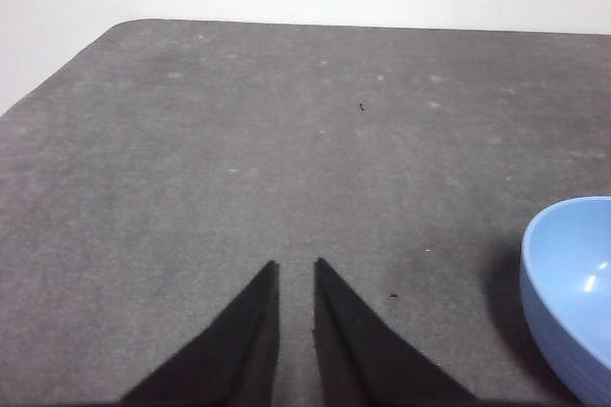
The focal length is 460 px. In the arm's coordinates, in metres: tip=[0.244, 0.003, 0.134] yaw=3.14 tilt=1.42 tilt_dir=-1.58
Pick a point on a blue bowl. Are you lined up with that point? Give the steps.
Blue bowl: at (575, 295)
Spot straight below the gripper: below the image
Offset right in the image ≈ 0.158 m
Offset up in the image ≈ 0.099 m
Image right, in the arm's axes = (cos(yaw), sin(yaw)) = (cos(3.14), sin(3.14)) = (-1.000, 0.002)
Image up, in the arm's axes = (-sin(yaw), cos(yaw)) = (-0.002, -1.000)
Move = offset right × image right + offset up × image up = 0.158 × (-1.000, 0.002) + 0.099 × (-0.002, -1.000) = (-0.158, -0.099) m
Target = tip + move = (0.244, 0.003) + (-0.158, -0.099) = (0.086, -0.096) m
Distance to move = √((-0.158)² + (-0.099)²) = 0.186 m
Lined up (within 0.02 m)? 0.186 ≥ 0.02, so no
